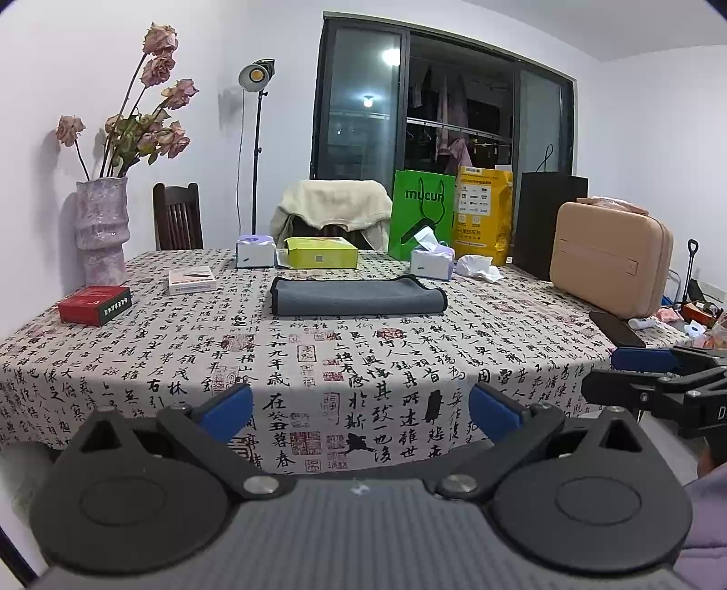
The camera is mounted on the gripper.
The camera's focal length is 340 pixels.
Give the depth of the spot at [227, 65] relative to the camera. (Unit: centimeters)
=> It's 163.0 cm away.
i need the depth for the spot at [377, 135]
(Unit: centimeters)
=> 235.2 cm.
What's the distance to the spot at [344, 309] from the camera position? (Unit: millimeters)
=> Roughly 542 mm.
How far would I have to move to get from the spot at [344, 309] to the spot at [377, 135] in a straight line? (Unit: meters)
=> About 2.225 m, straight-line.
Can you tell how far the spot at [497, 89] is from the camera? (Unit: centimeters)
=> Around 323.3 cm.
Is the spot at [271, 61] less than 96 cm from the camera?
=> No.
